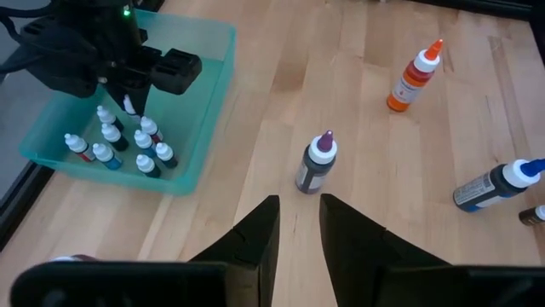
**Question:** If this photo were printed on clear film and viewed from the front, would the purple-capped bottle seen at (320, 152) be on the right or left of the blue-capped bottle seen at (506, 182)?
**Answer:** left

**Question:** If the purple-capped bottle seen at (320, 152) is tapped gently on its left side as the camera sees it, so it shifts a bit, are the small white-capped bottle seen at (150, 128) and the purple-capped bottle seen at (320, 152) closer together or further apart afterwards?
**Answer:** further apart

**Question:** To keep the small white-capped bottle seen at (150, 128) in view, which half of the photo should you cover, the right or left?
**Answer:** right

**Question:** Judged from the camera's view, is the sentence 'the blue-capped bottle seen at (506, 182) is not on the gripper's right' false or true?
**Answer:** false

